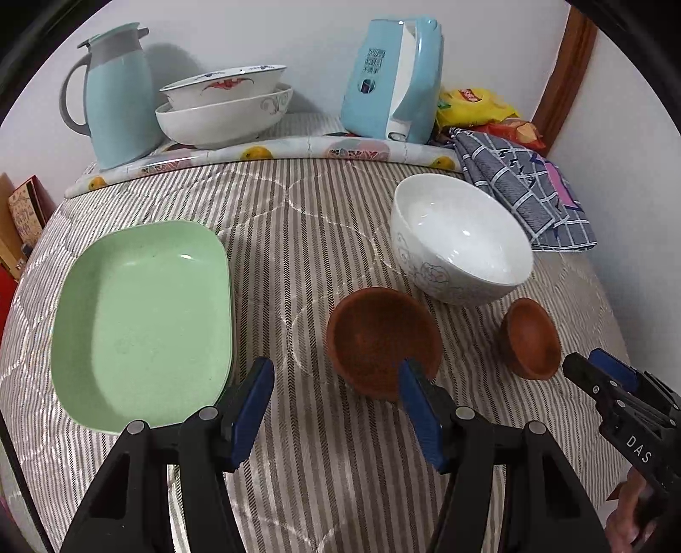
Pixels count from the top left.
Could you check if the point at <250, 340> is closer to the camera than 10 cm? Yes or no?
No.
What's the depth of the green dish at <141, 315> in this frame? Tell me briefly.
Around 14.9 cm.
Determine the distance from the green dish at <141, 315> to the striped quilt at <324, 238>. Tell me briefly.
Looks like 16.2 cm.
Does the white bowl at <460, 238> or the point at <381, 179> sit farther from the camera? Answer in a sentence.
The point at <381, 179> is deeper.
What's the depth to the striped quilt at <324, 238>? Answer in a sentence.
That's 22.3 cm.
